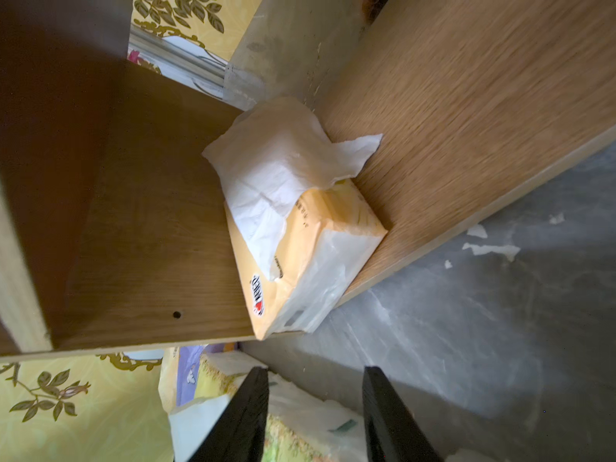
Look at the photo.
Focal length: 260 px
Q: Estimate how far the surface at column 380, row 195 lies from the surface at column 154, row 246 in the physical scene.
A: Approximately 161 millimetres.
Q: How far is the surface at column 421, row 395 from the surface at column 414, row 323?
A: Looks like 34 millimetres.
Q: Find the depth of the surface at column 421, row 395.
A: Estimated at 137 millimetres.
